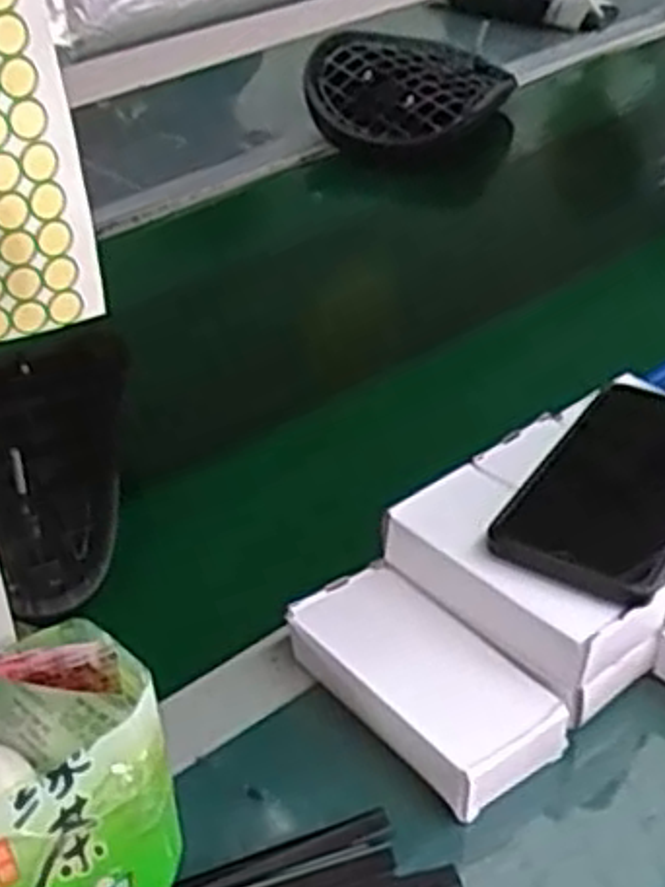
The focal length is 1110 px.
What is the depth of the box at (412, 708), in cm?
52.8
